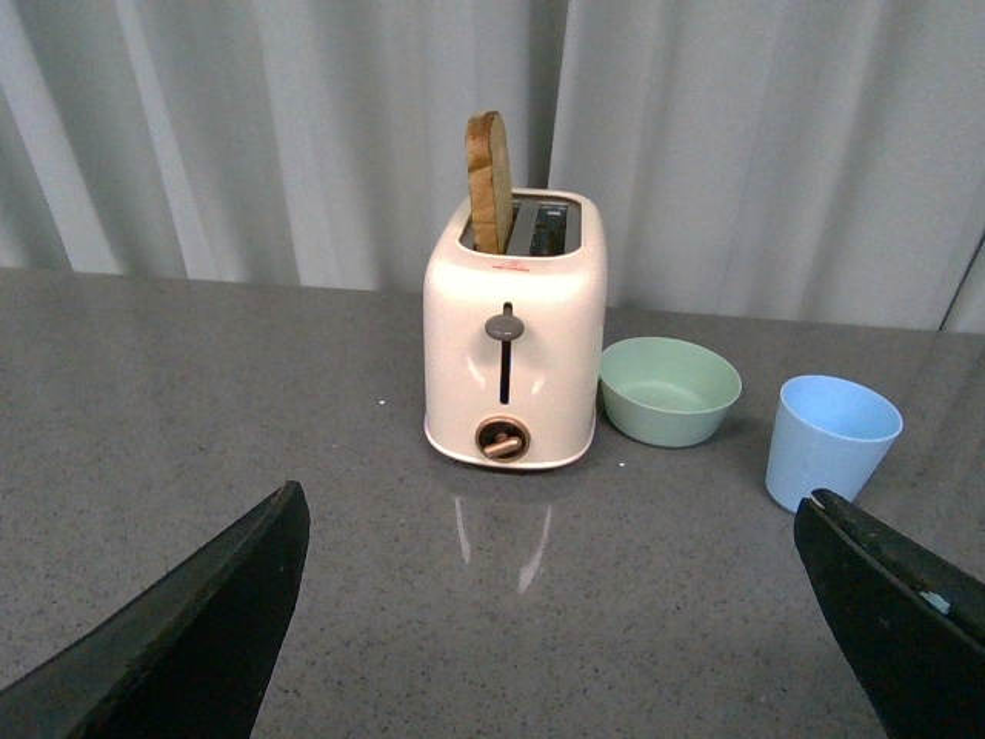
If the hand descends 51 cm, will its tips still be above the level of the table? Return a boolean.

false

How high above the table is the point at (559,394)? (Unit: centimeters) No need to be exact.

8 cm

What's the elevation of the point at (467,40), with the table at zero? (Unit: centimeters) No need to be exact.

28 cm

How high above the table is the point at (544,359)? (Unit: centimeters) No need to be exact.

11 cm

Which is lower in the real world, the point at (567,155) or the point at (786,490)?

the point at (786,490)

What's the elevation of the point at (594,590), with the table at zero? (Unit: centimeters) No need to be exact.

0 cm

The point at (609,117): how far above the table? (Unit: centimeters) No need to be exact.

22 cm

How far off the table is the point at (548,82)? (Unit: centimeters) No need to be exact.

24 cm

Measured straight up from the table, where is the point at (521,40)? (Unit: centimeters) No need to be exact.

28 cm

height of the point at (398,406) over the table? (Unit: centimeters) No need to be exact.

0 cm

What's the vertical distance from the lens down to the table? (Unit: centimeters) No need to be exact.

31 cm

